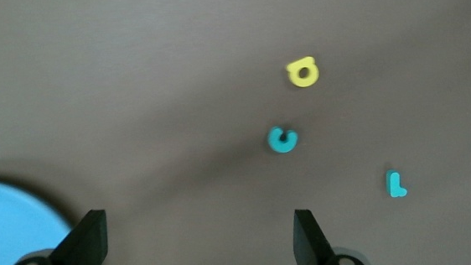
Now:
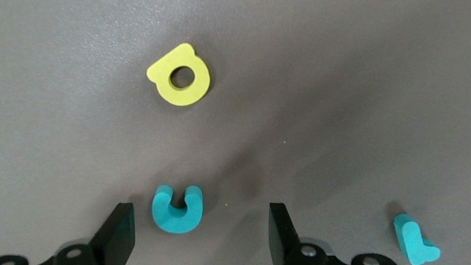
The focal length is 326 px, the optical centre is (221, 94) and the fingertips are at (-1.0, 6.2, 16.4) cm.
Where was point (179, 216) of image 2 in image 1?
[283, 143]
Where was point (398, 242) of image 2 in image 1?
[386, 185]
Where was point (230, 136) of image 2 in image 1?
[319, 107]
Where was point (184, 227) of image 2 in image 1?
[285, 149]
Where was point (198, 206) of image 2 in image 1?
[294, 140]
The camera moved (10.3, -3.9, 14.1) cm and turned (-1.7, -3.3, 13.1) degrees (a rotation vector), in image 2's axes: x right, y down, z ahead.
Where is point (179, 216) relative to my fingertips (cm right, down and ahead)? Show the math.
Match in image 1: (283, 143)
Lens distortion: small
Corrected for the turn = (283, 143) rotated by (1.7, 3.3, -13.1) degrees = (311, 116)
Disparity in x = 311 − 179 = 132 px
Pixels from centre = 311 − 221 = 90 px
Depth = (focal length × move right − pixels from centre × move ahead) ÷ disparity = (326 × 10.3 − 90 × 14.1) ÷ 132 = (3357.8 − 1269) ÷ 132 = 2088.8 ÷ 132 = 15.8 cm
Right of the camera = (x − centre x) × depth ÷ focal length = (179 − 221) × 15.8 ÷ 326 = -2.0 cm
Down from the camera = (y − centre y) × depth ÷ focal length = (216 − 94) × 15.8 ÷ 326 = 5.9 cm
From the fingertips = (right, down, depth) − fingertips = (-2.0, 5.9, 15.8) − (-1.0, 6.2, 16.4) = (-1.0, -0.3, -0.6) cm
Would the fingertips close on that exact spot? yes
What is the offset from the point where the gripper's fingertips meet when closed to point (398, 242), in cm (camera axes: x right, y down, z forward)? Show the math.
Match in image 1: (386, 185)
Lens distortion: small
Corrected for the turn = (386, 185) rotated by (1.7, 3.3, -13.1) degrees = (425, 135)
Disparity in y = 135 − 242 = -107 px
Pixels from centre = 135 − 94 = 41 px
Depth = (focal length × move down − pixels from centre × move ahead) ÷ disparity = (326 × (-3.9) − 41 × 14.1) ÷ (-107) = (-1271.4 − 578.1) ÷ (-107) = -1849.5 ÷ (-107) = 17.3 cm
Right of the camera ≈ 9.5 cm
Down from the camera ≈ 8.0 cm
From the fingertips = (right, down, depth) − fingertips = (9.5, 8.0, 17.3) − (-1.0, 6.2, 16.4) = (10.5, 1.8, 0.9) cm
Would the fingertips close on that exact spot? no
